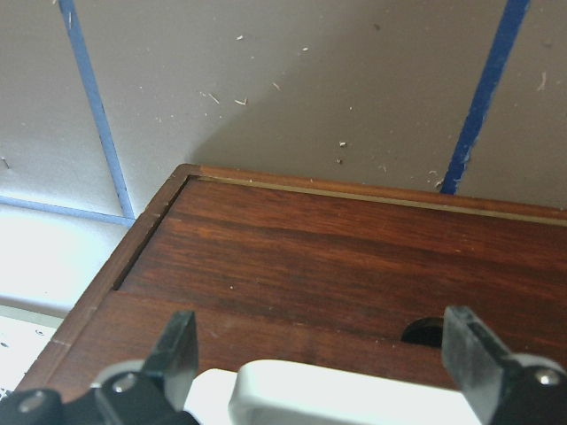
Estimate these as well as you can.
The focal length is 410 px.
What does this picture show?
It shows a close view of a dark reddish-brown wooden panel with a raised edge, next to a grey surface marked with blue tape, with gripper fingers and a white part at the bottom.
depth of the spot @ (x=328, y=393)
I'd estimate 17 centimetres.
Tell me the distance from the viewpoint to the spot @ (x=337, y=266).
About 22 centimetres from the camera.
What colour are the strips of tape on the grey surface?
Blue
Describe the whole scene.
A dark reddish-brown wooden surface with a raised border fills much of the lower half of the view, with a dark rounded notch or spot towards the right. Behind it is a grey surface with blue tape lines and scattered small bits of debris. Two dark gripper fingers and a smooth white part appear along the bottom edge.
